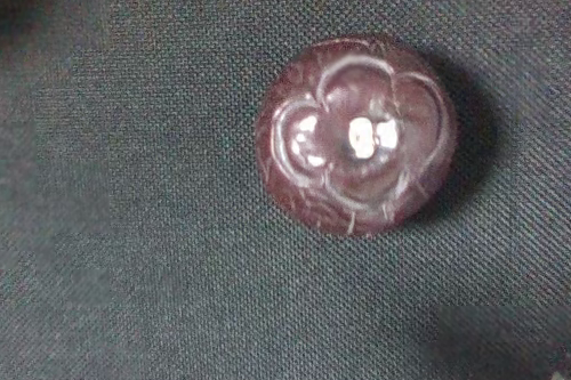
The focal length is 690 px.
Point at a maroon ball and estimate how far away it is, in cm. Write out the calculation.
Pixel: (355, 124)
Opposite edges: (256, 136), (455, 136)
Apparent size = 455 - 256 = 199 px
Actual size: about 5.7 cm
Distance from the camera = focal length * actual size / apparent size = 690 * 5.7 / 199 = 19.8 cm
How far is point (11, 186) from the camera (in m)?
0.26
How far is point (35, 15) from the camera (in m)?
0.24
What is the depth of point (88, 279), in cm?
26.0
